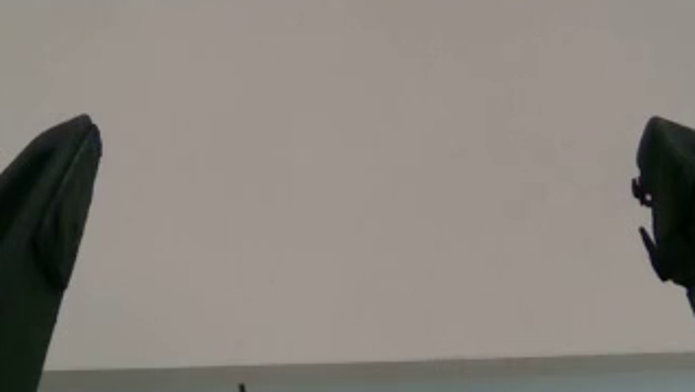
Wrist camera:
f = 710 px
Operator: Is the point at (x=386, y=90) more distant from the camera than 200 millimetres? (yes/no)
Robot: yes
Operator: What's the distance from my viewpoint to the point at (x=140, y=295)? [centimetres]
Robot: 35.4 centimetres
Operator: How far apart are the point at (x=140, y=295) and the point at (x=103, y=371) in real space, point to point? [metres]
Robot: 0.041 metres
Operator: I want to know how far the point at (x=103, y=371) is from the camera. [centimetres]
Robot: 32.9 centimetres
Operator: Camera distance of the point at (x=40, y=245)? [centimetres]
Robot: 9.1 centimetres
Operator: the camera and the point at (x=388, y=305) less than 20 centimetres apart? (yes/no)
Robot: no
